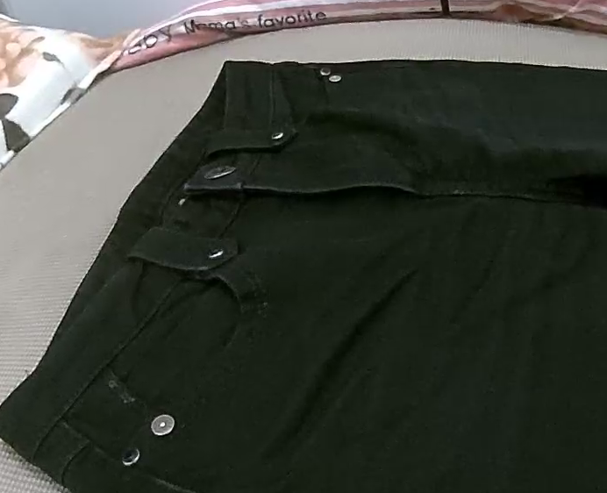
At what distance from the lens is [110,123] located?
48.8 centimetres

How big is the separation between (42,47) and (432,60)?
450 mm

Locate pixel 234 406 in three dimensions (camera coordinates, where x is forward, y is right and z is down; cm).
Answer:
(20.3, -2.8, 6.1)

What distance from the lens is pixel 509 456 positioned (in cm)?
16.5

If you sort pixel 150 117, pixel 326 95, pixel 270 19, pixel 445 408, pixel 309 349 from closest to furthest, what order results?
pixel 445 408 < pixel 309 349 < pixel 326 95 < pixel 150 117 < pixel 270 19

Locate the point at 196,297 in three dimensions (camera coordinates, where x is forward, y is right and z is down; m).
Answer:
(0.253, -0.051, 0.023)

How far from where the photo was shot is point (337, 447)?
0.181m

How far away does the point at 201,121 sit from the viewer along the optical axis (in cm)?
40.2

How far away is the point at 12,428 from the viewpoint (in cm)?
21.7

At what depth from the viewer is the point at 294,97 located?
0.403 meters

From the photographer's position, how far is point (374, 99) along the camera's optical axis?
38.1 centimetres

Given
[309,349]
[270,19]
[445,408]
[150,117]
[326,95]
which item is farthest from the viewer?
[270,19]

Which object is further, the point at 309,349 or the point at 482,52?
the point at 482,52

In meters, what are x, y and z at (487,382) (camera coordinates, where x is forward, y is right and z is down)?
(0.190, 0.069, 0.050)

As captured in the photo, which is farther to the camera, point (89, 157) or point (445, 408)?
point (89, 157)

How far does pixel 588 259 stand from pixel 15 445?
0.280 meters

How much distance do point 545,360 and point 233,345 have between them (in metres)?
0.129

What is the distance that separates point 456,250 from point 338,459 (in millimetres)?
116

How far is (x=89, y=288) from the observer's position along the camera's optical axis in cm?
28.4

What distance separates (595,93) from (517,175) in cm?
15.9

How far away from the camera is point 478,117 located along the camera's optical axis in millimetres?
335

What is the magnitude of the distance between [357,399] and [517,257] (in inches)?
4.06

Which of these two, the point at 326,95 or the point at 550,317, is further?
the point at 326,95
